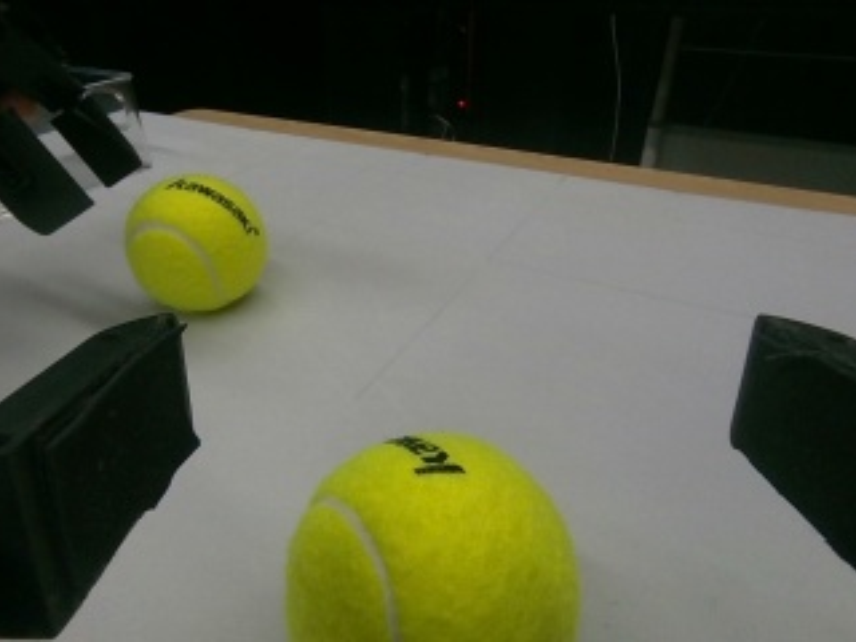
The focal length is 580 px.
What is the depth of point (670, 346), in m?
0.259
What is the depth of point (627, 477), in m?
0.197
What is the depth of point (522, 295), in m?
0.298
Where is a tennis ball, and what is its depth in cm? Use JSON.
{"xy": [432, 557], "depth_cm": 10.3}
